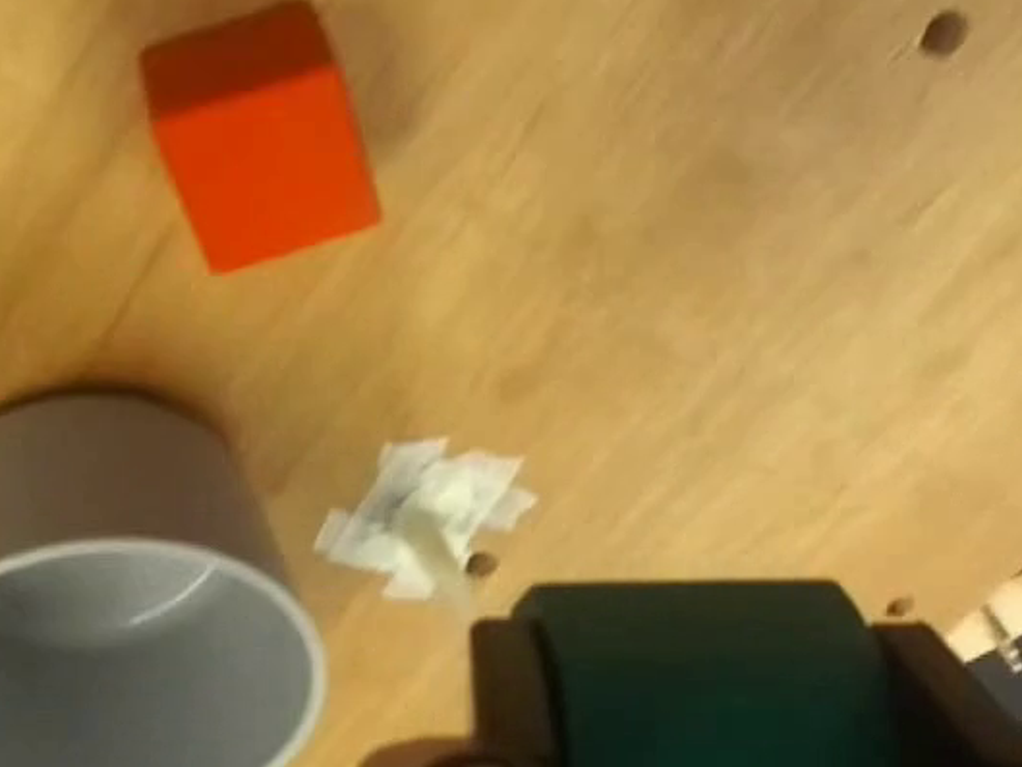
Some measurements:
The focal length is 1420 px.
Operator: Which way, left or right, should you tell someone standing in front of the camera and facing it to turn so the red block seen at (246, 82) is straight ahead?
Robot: Right.
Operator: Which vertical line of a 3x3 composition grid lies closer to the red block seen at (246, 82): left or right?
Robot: Left.
